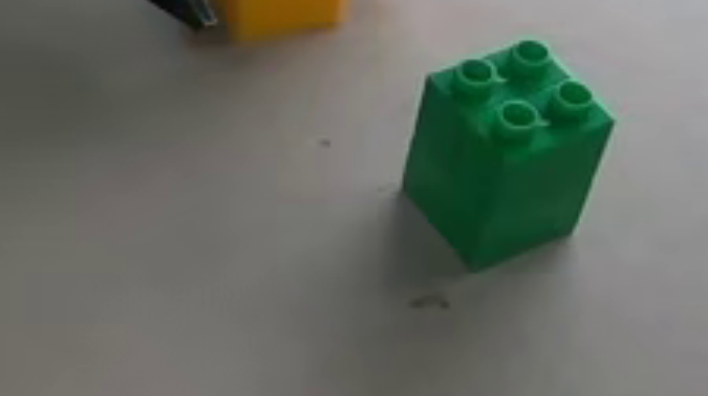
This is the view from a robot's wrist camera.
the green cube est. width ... 45 mm
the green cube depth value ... 254 mm
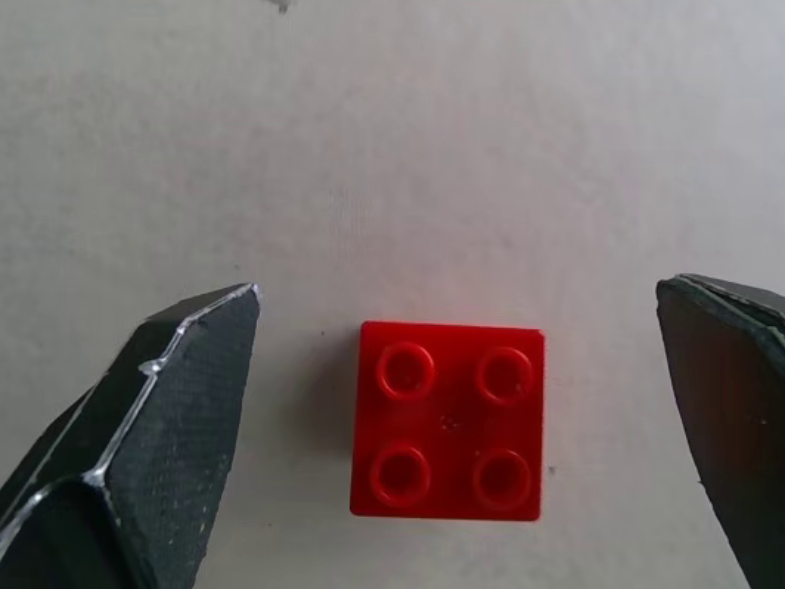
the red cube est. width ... 32 mm
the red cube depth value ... 98 mm
